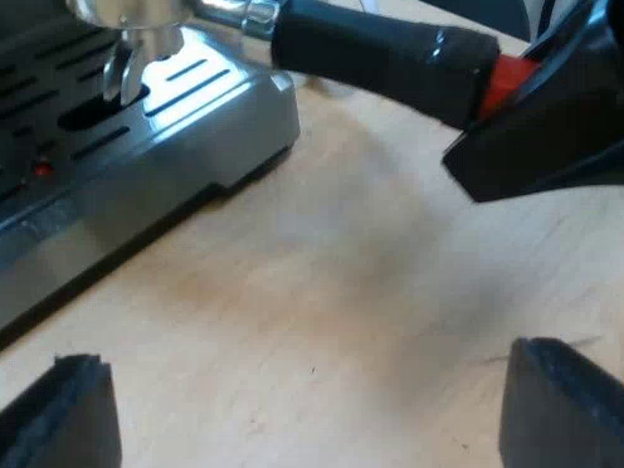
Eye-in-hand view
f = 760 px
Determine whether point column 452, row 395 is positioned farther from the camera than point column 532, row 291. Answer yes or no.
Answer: No
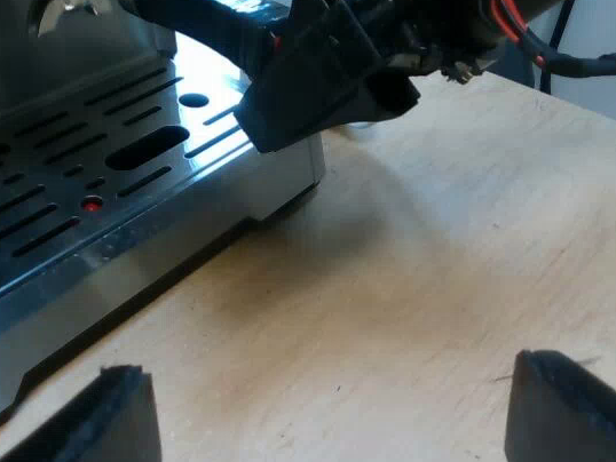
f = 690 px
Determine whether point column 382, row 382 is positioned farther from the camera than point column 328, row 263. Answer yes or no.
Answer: No
